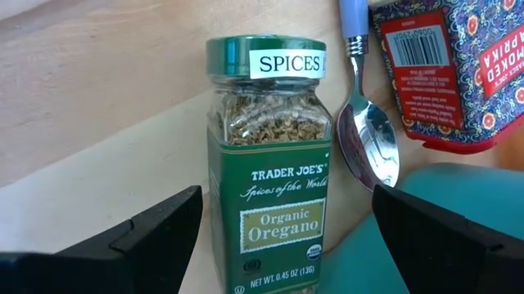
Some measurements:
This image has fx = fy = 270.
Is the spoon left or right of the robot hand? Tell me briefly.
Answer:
Hmm, right.
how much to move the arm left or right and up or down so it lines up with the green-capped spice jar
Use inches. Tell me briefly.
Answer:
About 0.3 in left and 1.4 in up.
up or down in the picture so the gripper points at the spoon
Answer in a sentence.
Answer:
It's up.
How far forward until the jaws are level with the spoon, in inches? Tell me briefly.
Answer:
About 1.2 in.
